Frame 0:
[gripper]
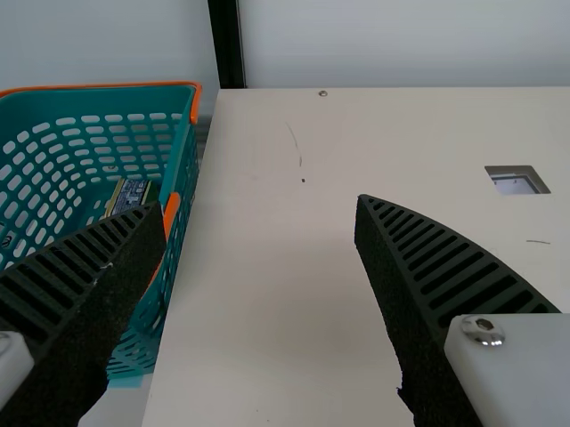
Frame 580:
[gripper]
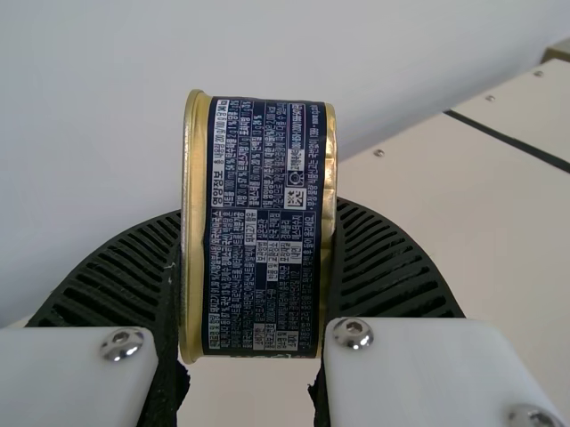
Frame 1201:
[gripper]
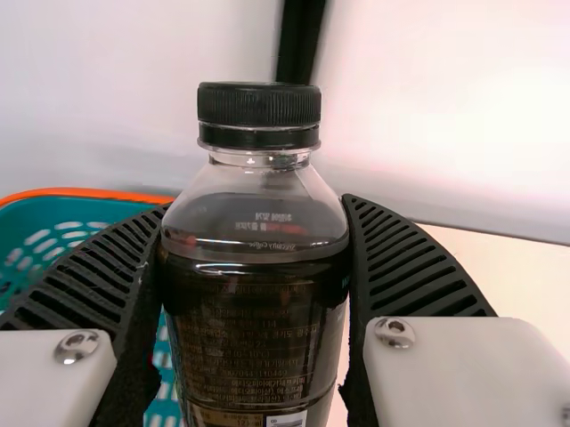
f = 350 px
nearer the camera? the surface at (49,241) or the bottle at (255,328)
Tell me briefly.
The bottle at (255,328) sits closer.
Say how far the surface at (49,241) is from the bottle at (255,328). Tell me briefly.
Straight line: 424 millimetres.
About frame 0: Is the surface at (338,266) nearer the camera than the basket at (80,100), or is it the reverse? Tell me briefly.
The surface at (338,266).
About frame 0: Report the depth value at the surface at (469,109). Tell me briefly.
Close to 528 millimetres.
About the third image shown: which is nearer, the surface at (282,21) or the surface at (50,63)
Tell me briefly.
The closer one is the surface at (282,21).
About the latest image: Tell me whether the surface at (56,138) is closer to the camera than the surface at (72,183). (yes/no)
Yes.
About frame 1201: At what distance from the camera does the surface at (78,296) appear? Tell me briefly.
Depth: 83 millimetres.
